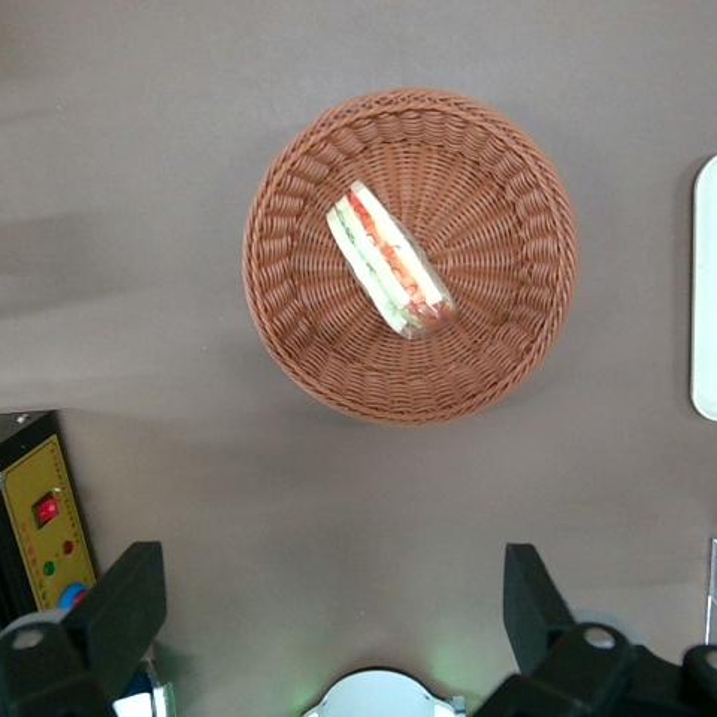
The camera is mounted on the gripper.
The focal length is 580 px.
How wide should I open the fingers to get around the sandwich near (x=389, y=259) (m)? Answer: 0.053
Let's figure out how wide the round reddish-brown woven basket near (x=499, y=350) is. (Unit: m) Answer: 0.292
Which is the more distant of the sandwich near (x=389, y=259) and the round reddish-brown woven basket near (x=499, y=350)? Answer: round reddish-brown woven basket
